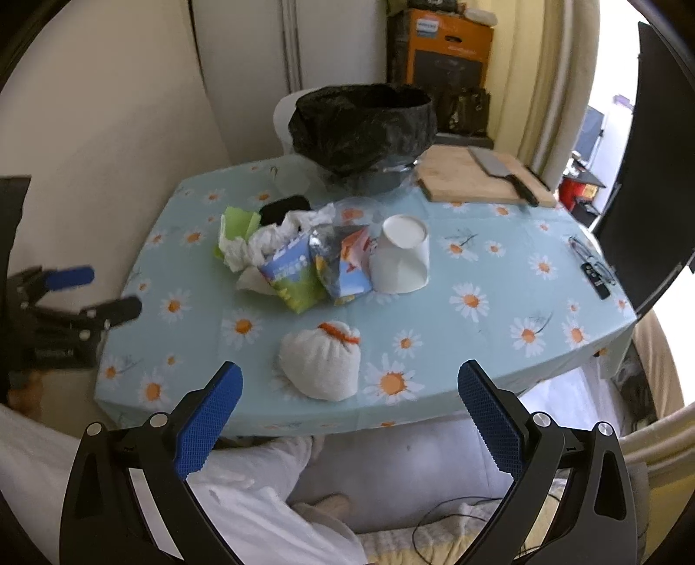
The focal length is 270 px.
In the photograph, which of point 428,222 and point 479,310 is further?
point 428,222

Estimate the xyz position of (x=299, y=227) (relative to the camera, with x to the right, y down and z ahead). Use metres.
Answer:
(-0.065, -0.084, 0.361)

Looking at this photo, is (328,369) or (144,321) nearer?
(328,369)

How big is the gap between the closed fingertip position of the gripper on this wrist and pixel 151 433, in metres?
0.095

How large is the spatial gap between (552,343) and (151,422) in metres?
0.424

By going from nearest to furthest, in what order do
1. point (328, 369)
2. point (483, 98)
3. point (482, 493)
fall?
point (328, 369)
point (482, 493)
point (483, 98)

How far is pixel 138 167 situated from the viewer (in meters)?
0.437

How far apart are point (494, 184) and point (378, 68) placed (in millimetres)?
1142

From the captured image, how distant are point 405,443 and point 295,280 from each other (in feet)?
2.723

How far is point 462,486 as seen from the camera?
709 millimetres

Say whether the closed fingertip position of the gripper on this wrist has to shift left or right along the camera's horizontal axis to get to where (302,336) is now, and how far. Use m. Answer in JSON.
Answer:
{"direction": "left", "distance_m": 0.047}

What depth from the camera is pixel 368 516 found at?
2.214ft

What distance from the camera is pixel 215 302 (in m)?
0.349

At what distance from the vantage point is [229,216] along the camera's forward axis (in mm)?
366

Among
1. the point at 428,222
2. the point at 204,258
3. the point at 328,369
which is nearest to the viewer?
the point at 328,369

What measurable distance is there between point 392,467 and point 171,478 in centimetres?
96.9

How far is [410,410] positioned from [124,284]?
0.553 m

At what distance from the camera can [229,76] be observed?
990mm

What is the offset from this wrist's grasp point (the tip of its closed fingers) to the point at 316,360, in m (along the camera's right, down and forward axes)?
(-0.030, 0.032, 0.123)

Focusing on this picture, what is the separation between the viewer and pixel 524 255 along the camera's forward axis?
15.35 inches

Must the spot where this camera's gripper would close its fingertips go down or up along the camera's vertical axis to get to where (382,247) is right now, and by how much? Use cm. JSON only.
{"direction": "up", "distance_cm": 8.4}

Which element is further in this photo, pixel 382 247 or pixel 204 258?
pixel 204 258

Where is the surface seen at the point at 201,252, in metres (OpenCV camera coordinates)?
(-0.250, -0.063, 0.412)

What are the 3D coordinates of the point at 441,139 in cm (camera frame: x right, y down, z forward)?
(41.9, -65.5, 99.0)

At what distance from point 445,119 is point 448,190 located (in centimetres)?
76.8

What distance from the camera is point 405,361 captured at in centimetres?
29.3

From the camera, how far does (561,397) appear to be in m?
0.849
